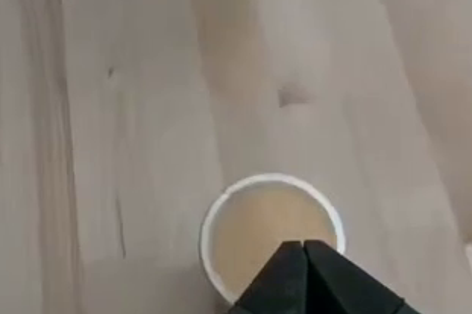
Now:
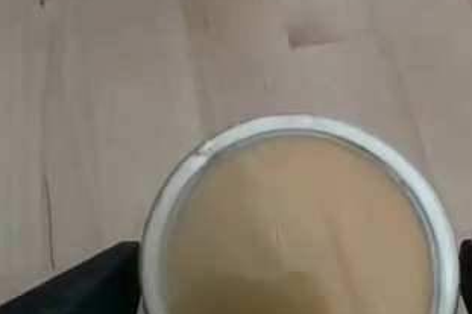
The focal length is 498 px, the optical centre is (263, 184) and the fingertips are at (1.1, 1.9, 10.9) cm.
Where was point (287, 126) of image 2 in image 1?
[272, 182]
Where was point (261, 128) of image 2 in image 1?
[259, 183]
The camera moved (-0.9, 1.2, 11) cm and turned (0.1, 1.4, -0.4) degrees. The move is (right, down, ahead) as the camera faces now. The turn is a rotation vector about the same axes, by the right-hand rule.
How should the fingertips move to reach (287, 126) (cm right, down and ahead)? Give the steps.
Same point in image 1: (272, 182)
Lens distortion: small
Without the rotation = (272, 182) rotated by (-0.1, -1.4, 0.4) degrees = (260, 183)
Disparity in y = 183 − 126 = 57 px
Pixels from centre = 183 − 184 = -1 px
Depth = (focal length × move down − pixels from centre × move ahead) / disparity = (498 × 1.2 − (-1) × 11) / 57 = (597.6 − (-11)) / 57 = 608.6 / 57 = 10.7 cm
Right of the camera = (x − centre x) × depth / focal length = (287 − 263) × 10.7 / 498 = 0.5 cm
Down from the camera = (y − centre y) × depth / focal length = (126 − 184) × 10.7 / 498 = -1.2 cm
From the fingertips = (right, down, depth) − fingertips = (0.5, -1.2, 10.7) − (1.1, 1.9, 10.9) = (-0.6, -3.1, -0.2) cm
Is that point where the fingertips would close? no
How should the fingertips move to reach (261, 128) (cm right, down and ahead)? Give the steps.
Same point in image 1: (259, 183)
Lens distortion: small
Without the rotation = (259, 183) rotated by (-0.1, -1.4, 0.4) degrees = (247, 184)
Disparity in y = 184 − 128 = 56 px
Pixels from centre = 184 − 184 = 0 px
Depth = (focal length × move down − pixels from centre × move ahead) / disparity = (498 × 1.2 − 0 × 11) / 56 = (597.6 − 0) / 56 = 597.6 / 56 = 10.7 cm
Right of the camera = (x − centre x) × depth / focal length = (261 − 263) × 10.7 / 498 = 0.0 cm
Down from the camera = (y − centre y) × depth / focal length = (128 − 184) × 10.7 / 498 = -1.2 cm
From the fingertips = (right, down, depth) − fingertips = (0.0, -1.2, 10.7) − (1.1, 1.9, 10.9) = (-1.1, -3.1, -0.2) cm
Is that point where the fingertips would close? no
